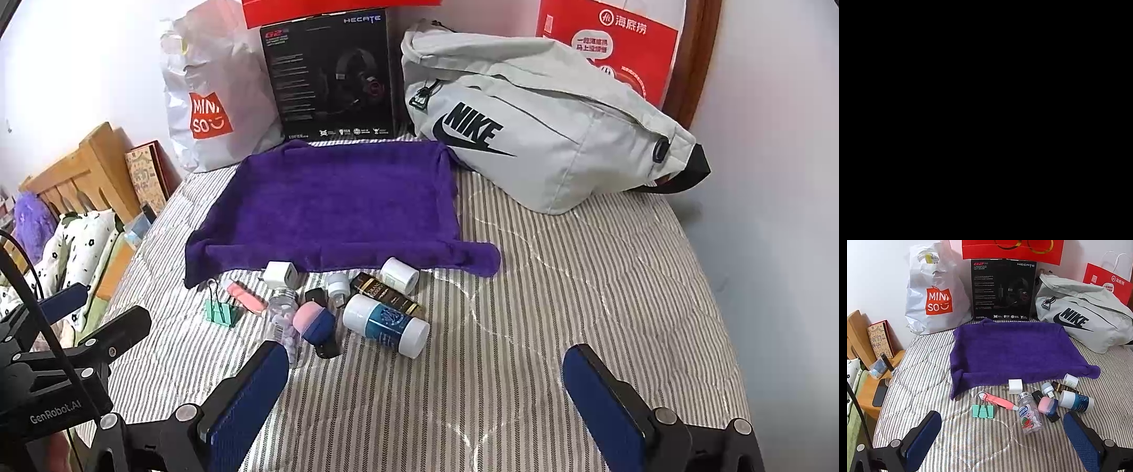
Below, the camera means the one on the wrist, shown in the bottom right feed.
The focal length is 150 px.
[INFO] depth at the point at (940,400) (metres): 0.30
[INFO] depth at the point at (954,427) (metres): 0.26
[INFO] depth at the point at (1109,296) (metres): 0.33
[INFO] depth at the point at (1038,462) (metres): 0.19
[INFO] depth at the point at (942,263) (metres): 0.32
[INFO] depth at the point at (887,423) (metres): 0.26
